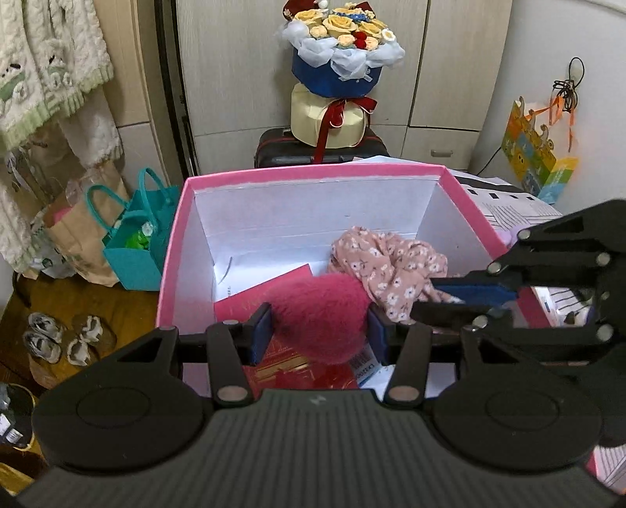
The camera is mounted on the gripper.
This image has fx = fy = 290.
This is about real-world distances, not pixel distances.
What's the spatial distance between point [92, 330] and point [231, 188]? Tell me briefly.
Just about 40.2 inches.
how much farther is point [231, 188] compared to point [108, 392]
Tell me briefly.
Point [231, 188] is farther by 6.1 inches.
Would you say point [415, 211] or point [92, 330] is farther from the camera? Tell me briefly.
That would be point [92, 330].
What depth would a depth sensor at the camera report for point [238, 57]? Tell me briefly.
Looks like 25.9 inches.
